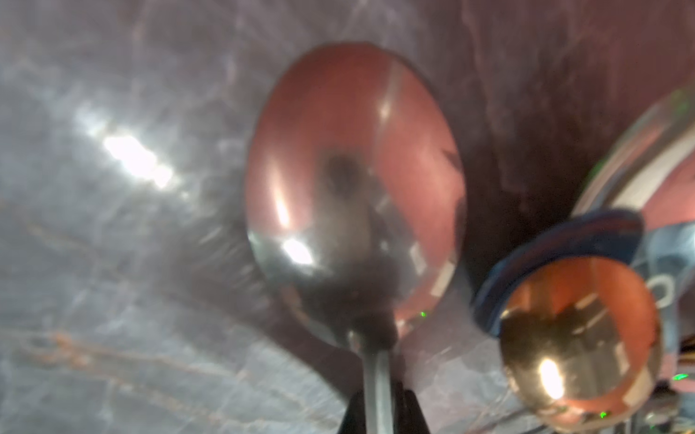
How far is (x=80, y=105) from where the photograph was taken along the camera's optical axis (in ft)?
0.174

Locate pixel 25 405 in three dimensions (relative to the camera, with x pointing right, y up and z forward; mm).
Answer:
(-72, -40, 79)

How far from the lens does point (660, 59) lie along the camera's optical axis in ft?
0.186

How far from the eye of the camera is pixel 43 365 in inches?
2.93

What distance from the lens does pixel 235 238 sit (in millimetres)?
65

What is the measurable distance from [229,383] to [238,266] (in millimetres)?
35

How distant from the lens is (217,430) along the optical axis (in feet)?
0.301

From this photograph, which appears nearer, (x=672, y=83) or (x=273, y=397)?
(x=672, y=83)

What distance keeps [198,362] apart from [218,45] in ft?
0.215

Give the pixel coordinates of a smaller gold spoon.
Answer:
[580,343]

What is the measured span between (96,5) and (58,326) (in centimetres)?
5.8

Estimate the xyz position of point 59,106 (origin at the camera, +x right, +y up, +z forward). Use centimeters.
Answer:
(-4.2, 1.5, 5.3)

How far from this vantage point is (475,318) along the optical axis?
82mm

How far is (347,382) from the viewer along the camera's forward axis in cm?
8.9

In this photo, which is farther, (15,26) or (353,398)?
(353,398)

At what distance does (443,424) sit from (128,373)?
0.313 feet

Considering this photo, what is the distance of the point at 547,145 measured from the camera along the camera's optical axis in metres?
0.063
